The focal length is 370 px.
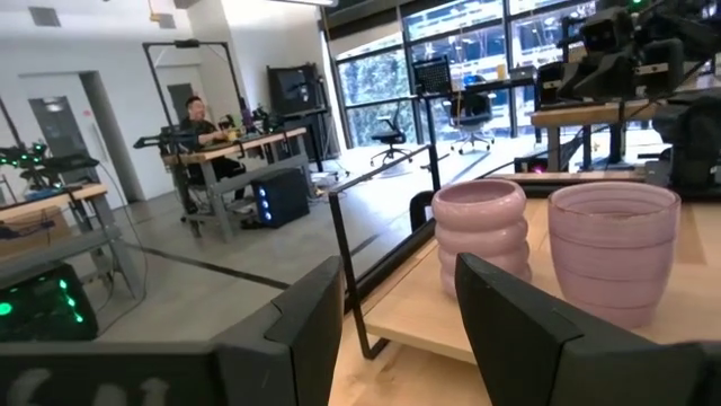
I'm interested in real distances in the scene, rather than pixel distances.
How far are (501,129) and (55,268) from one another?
359.9 centimetres

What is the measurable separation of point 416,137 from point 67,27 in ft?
13.300

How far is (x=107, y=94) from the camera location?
13.811 feet

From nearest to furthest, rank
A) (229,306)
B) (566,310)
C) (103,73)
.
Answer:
(566,310) < (229,306) < (103,73)

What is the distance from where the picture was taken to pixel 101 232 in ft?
7.017

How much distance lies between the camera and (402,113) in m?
4.482

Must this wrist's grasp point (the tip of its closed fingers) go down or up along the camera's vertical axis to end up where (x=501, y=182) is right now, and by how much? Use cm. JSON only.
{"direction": "up", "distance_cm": 4.3}

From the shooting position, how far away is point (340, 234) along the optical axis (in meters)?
0.335

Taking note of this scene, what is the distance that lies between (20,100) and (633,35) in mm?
5112

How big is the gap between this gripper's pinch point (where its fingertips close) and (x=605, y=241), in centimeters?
22.4

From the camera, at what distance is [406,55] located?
4366 mm

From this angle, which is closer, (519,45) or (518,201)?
(518,201)

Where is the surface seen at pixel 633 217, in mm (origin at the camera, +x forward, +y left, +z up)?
(251, -187, -7)

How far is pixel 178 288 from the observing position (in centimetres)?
242.2

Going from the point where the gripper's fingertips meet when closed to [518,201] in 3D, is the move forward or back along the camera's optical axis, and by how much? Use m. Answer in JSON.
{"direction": "forward", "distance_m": 0.214}

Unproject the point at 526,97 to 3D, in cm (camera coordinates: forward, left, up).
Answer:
(340.9, -152.7, 102.3)

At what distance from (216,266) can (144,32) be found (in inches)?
137.64

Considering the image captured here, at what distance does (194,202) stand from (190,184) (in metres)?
0.208

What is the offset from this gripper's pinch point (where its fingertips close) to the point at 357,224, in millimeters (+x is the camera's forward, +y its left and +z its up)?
(2798, 62, -128)

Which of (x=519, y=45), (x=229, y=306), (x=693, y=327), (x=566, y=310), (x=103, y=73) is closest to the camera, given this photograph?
(x=566, y=310)

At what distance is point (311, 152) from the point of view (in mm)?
4037

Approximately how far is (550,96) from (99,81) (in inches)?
199.30

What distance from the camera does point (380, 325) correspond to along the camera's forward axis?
1.165 ft

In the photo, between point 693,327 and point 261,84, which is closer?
point 693,327

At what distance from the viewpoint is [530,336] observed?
0.066m

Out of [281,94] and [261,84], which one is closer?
[281,94]

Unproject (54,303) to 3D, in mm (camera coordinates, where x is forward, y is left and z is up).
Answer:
(1977, 1697, -533)
